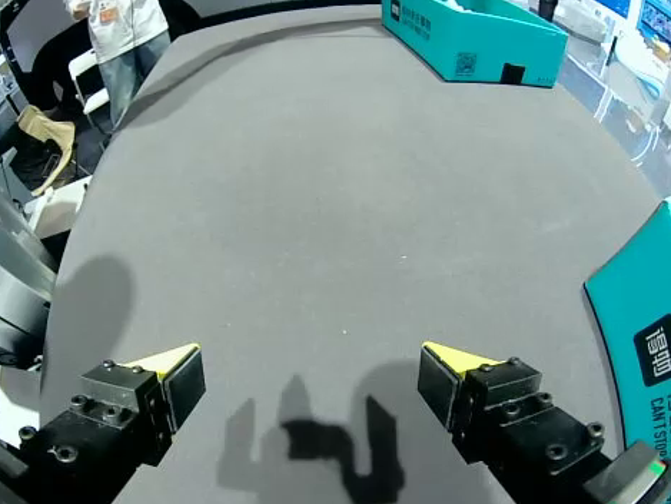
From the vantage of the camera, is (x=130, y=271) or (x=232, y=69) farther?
(x=232, y=69)

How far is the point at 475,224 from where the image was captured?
293mm

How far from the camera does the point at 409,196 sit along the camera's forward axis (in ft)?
1.030

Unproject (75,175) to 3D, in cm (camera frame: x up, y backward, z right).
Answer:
(47.5, -135.1, -163.9)

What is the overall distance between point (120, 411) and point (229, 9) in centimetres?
274.2

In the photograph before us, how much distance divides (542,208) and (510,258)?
0.326 ft

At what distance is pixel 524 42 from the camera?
1.234ft

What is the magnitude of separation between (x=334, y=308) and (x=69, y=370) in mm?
292

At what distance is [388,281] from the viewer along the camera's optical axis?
10.40 inches

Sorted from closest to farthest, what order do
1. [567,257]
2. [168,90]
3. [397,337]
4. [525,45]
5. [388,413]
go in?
[388,413] < [397,337] < [567,257] < [525,45] < [168,90]

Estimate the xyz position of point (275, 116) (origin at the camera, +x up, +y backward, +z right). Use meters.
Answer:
(0.195, -0.402, -0.085)

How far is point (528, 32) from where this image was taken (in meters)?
0.356

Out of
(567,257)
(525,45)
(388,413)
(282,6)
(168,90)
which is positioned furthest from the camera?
(282,6)

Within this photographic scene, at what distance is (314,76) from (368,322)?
0.428 meters

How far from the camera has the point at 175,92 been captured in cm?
48.3

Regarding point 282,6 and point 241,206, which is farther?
point 282,6

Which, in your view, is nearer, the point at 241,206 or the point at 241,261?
the point at 241,261

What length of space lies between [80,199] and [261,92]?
0.658 meters

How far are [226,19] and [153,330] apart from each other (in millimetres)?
2624

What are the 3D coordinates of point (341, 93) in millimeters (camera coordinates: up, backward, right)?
(246, -429, 12)

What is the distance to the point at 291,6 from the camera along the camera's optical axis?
1.851 metres

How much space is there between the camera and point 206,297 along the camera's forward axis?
10.23 inches

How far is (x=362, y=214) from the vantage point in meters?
0.303
